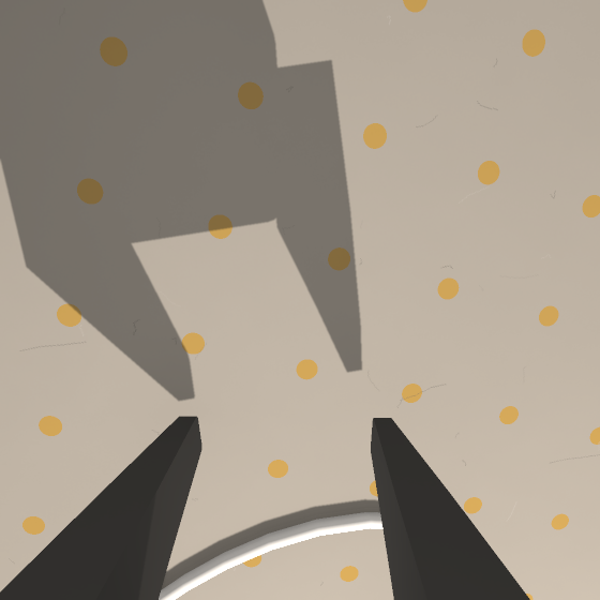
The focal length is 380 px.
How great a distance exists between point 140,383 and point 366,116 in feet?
0.446

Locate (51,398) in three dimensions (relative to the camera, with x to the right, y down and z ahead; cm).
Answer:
(-9.9, 3.9, 15.1)

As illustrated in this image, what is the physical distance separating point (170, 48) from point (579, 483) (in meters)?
0.256

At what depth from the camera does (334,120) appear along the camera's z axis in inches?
5.49

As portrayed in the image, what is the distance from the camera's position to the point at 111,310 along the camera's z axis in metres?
0.146

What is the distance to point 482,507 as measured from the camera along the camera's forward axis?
180mm

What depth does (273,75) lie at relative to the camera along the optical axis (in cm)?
13.5

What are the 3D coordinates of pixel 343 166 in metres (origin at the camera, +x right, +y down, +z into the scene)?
(0.016, -0.050, 0.143)

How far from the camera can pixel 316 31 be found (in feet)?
0.436

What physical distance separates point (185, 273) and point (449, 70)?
4.89 inches

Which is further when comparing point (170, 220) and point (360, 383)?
point (360, 383)

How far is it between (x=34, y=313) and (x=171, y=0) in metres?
0.122

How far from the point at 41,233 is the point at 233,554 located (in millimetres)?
155

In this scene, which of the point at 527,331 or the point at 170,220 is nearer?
the point at 170,220

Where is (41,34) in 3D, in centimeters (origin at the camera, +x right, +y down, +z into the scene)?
(-8.6, -8.8, 12.6)

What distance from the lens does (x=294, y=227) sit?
5.74 inches

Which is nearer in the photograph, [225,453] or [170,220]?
[170,220]

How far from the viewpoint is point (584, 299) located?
0.163 m

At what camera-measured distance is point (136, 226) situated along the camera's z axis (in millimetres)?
141

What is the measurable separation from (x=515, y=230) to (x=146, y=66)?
0.152 metres

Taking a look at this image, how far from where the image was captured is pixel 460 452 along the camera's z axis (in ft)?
0.567

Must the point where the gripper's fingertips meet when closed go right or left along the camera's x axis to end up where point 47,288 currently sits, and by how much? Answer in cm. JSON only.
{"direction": "left", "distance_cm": 9.0}

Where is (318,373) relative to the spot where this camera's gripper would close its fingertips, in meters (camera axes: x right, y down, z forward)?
(0.013, -0.019, 0.016)

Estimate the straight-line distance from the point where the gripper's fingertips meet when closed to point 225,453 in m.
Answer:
0.036
